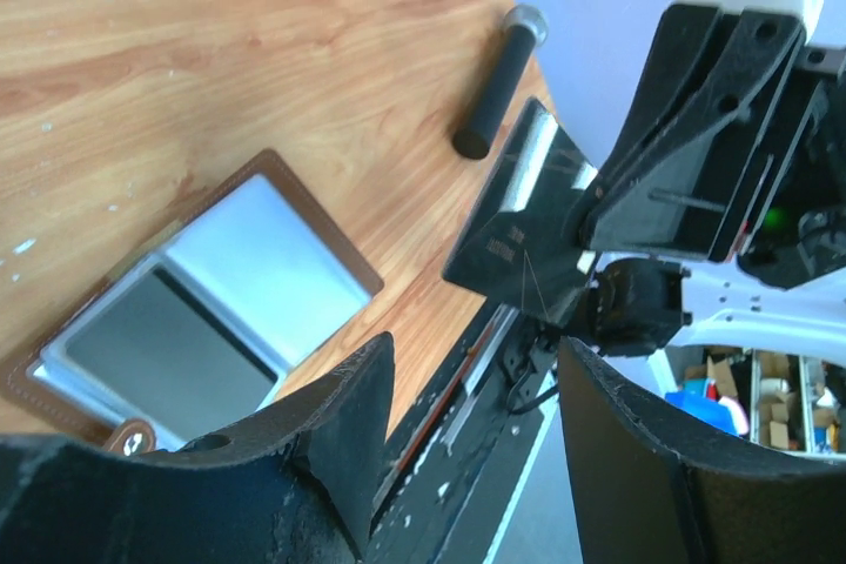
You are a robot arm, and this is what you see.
Guess how far the card holder located at (15, 384) is from the lens. [centimetres]
Answer:
19.8 centimetres
Is the card holder located at (15, 384) left or right of the robot hand?
Answer:
left
